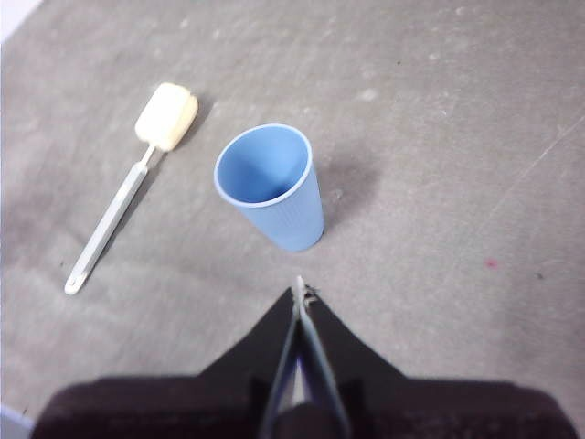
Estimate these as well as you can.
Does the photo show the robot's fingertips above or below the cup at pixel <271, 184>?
below
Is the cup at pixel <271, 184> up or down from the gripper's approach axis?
down
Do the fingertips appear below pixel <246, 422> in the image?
no
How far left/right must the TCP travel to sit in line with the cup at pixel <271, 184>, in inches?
left 1.0 in
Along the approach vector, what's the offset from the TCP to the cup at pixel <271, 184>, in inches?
about 10.1 in
